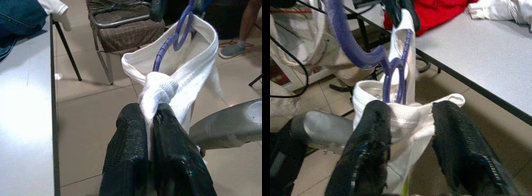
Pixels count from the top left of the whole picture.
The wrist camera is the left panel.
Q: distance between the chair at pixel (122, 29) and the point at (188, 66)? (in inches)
~37.0in
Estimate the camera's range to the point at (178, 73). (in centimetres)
~11.5cm
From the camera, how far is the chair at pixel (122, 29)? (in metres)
~0.965m
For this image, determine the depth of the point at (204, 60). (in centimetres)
~12.2cm
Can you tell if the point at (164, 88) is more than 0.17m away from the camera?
Nope
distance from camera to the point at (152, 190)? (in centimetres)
~6.9cm
